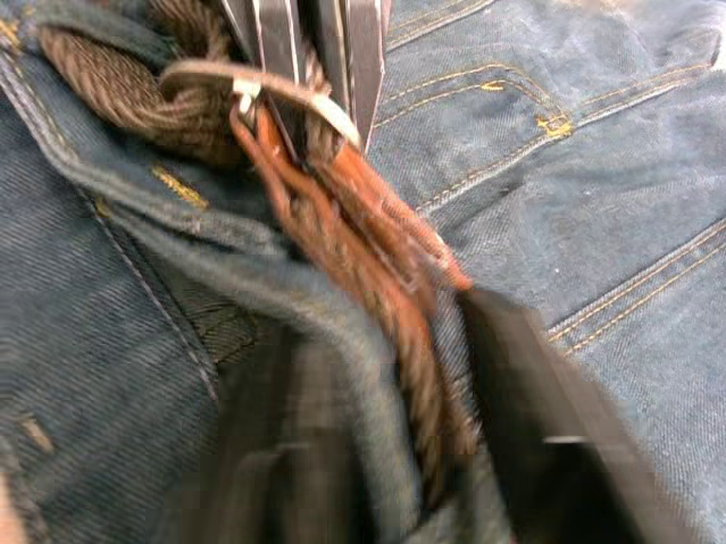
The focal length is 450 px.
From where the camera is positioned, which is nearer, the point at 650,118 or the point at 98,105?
the point at 98,105

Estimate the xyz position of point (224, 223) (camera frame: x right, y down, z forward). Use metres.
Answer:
(-0.028, -0.010, 0.090)

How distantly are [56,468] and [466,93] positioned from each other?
17.0 cm

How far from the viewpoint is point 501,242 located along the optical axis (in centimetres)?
13.8

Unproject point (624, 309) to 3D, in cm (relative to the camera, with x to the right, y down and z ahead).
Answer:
(8.6, 1.2, 14.4)

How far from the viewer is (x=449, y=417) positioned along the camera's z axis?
0.262 feet

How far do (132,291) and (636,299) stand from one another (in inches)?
5.97

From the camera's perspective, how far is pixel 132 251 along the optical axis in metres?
0.103

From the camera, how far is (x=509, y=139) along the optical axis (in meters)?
0.165

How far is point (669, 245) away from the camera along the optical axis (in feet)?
0.533

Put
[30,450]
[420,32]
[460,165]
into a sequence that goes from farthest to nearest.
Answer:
[420,32] > [460,165] > [30,450]

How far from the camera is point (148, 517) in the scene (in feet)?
0.275

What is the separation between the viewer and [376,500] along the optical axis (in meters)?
0.075

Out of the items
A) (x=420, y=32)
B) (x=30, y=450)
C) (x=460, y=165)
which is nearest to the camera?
(x=30, y=450)

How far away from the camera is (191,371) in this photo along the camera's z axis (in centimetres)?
9.5

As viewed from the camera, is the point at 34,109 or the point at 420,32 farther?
the point at 420,32

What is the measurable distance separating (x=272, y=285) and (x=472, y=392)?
4.2cm

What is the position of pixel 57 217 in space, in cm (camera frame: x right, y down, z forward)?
(-7.2, -1.3, 10.3)

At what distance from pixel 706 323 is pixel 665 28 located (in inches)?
7.92

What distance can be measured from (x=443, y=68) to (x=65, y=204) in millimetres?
141

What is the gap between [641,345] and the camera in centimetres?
14.1

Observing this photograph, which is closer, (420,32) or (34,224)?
(34,224)

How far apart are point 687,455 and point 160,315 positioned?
5.97 inches
